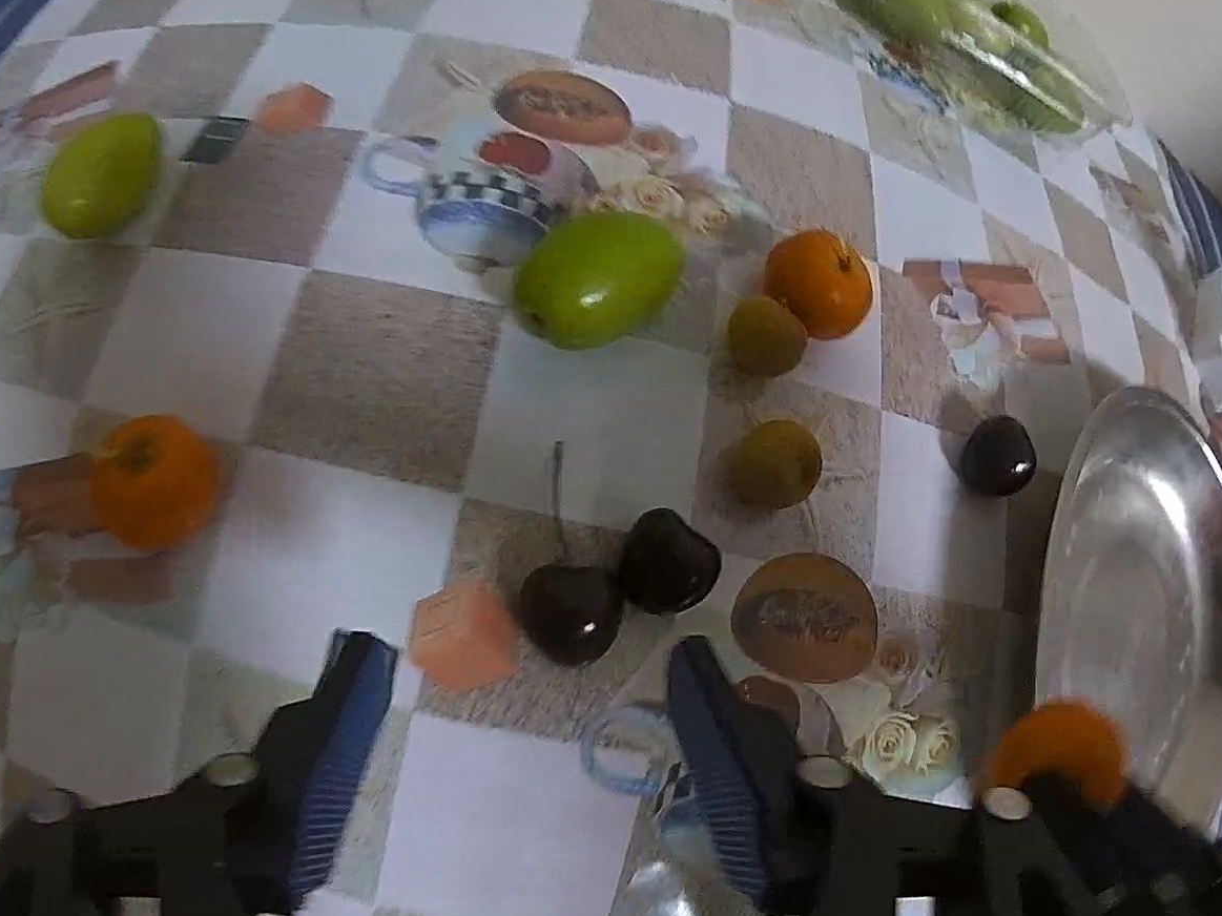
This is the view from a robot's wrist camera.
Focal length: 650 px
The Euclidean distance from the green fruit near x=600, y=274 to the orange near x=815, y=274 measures 7.1 cm.
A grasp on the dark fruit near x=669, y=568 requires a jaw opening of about 2.6 cm.
